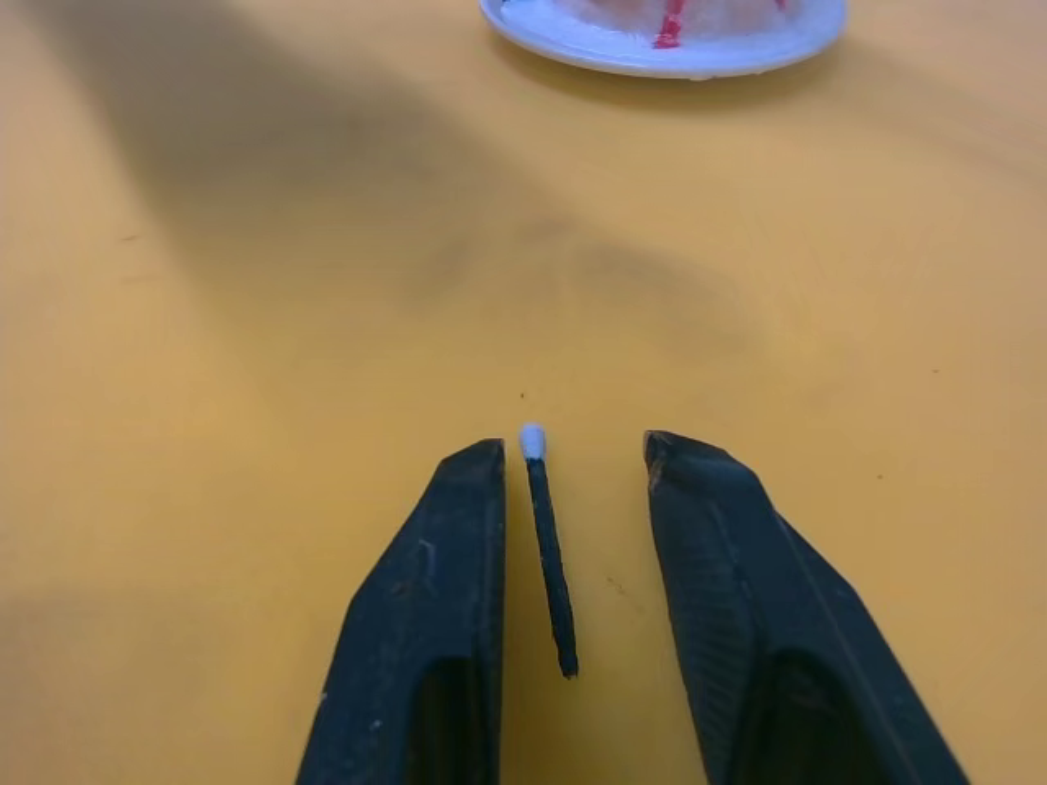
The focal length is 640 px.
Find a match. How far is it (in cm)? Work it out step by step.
Location: (550, 548)
Edge pixels: (530, 423), (569, 677)
Apparent size = √((569 - 530)² + (677 - 423)²) = 257 px
True size ≈ 4.0 cm
Depth = focal length · true size / apparent size = 640 · 4.0 / 257 = 10.0 cm
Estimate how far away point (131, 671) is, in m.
0.084
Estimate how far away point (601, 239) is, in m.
0.142
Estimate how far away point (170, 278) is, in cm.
13.4
